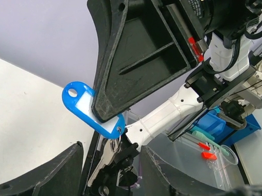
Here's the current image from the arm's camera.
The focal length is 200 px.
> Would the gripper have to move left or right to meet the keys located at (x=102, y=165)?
Confirmed: left.
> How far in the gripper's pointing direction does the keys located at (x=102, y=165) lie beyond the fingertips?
18.6 centimetres along the approach axis.
